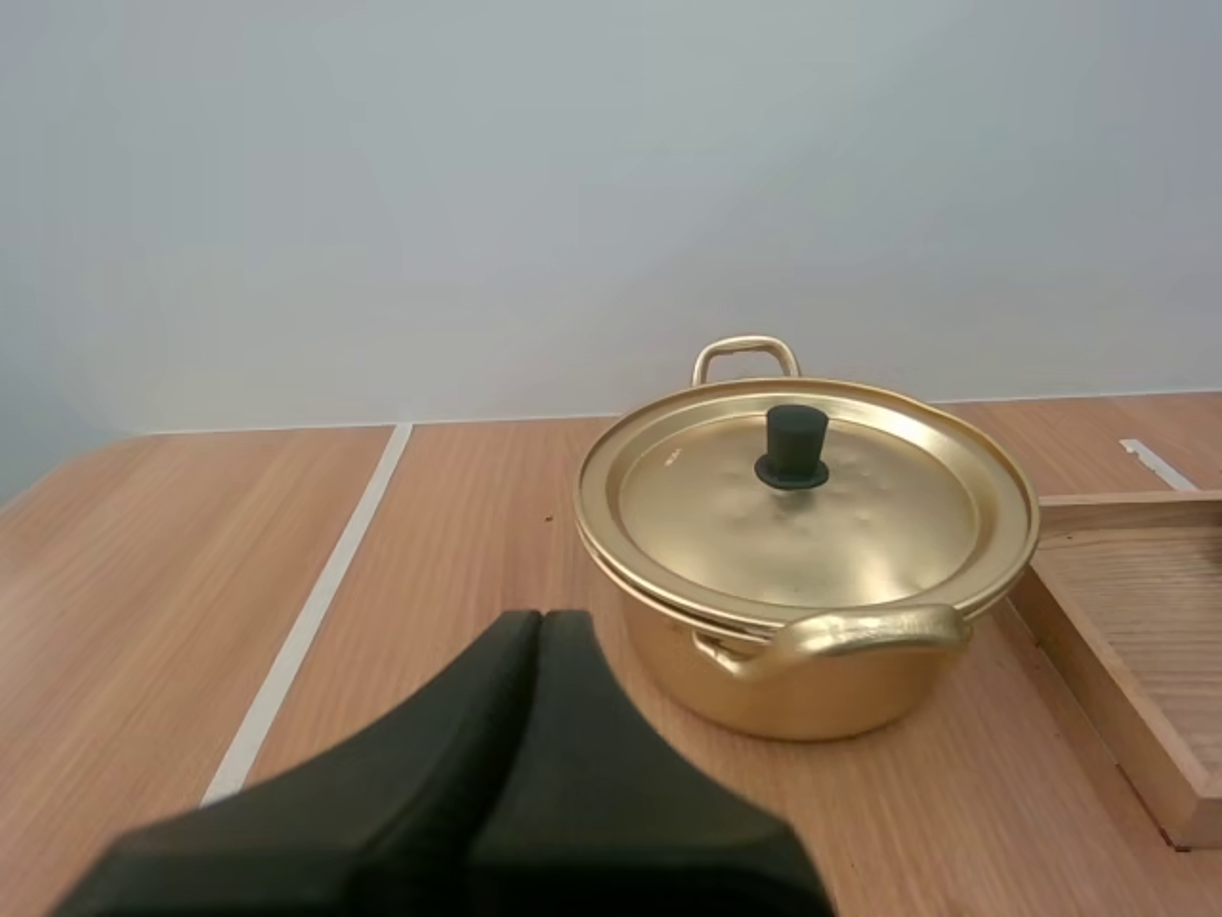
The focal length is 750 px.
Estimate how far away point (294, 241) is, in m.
0.439
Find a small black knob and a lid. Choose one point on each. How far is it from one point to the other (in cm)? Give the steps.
Small black knob: pixel (791, 467), depth: about 27.6 cm
Lid: pixel (760, 505), depth: about 26.8 cm
Difference across the image: about 1.9 cm
Depth difference = 27.6 - 26.8 = 0.8 cm
Straight-line distance = sqrt(difference across the image^2 + depth difference^2) = sqrt(1.9^2 + 0.8^2) = 2.1 cm
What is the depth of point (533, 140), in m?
0.411
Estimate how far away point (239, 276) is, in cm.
45.0
